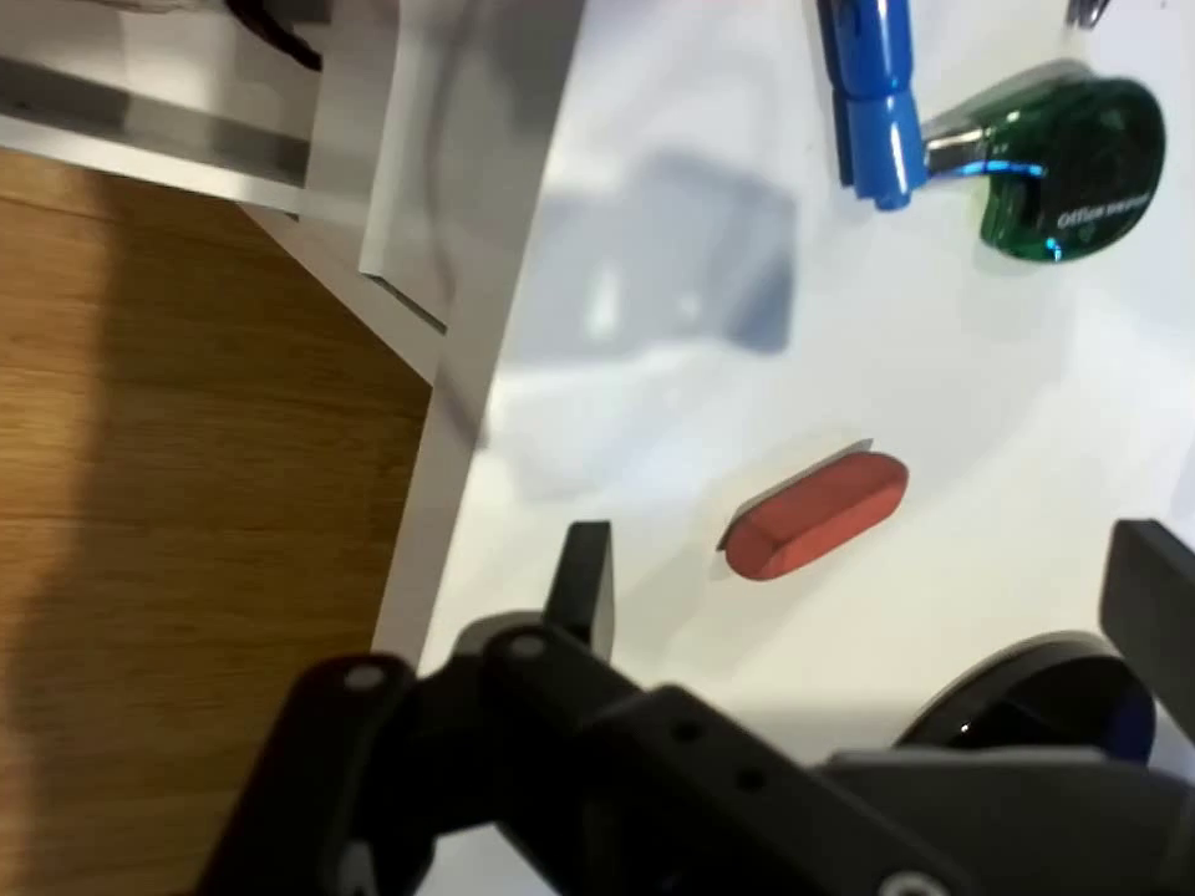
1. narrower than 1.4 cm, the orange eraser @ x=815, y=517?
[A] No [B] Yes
[A] No
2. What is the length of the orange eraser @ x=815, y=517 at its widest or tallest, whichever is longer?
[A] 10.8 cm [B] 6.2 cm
[B] 6.2 cm
